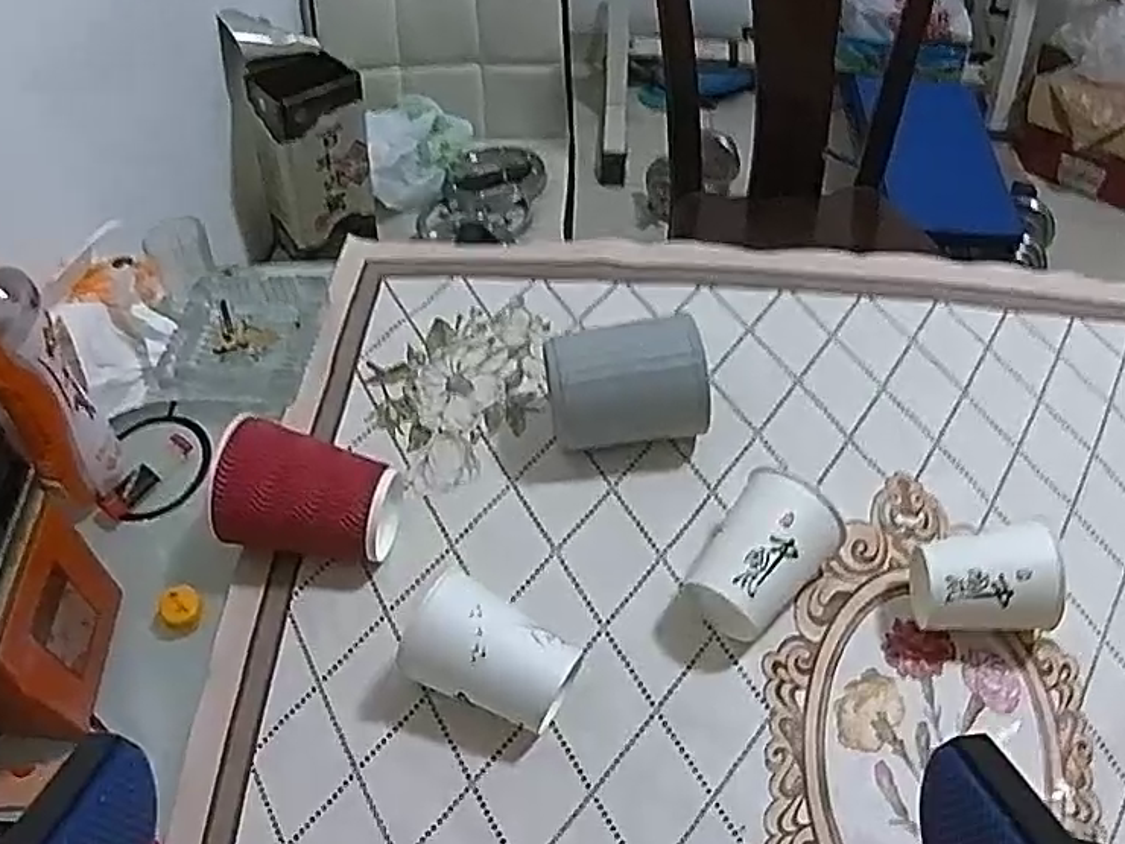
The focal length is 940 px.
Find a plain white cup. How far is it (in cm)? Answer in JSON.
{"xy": [782, 529], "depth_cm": 53.3}
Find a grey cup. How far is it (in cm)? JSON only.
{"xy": [639, 379], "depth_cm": 60.3}
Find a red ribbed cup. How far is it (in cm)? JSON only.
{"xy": [283, 488], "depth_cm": 56.5}
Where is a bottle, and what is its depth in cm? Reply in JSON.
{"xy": [5, 338], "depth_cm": 52.2}
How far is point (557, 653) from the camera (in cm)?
50.5
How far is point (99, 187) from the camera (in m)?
0.837
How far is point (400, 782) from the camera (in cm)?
51.6
